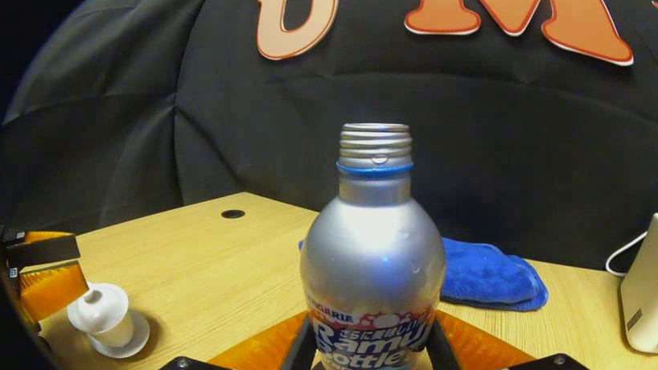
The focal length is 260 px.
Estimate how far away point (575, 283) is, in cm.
28.9
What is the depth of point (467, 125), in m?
0.343
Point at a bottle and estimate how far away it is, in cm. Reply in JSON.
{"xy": [371, 265], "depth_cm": 8.0}
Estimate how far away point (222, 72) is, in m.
0.532
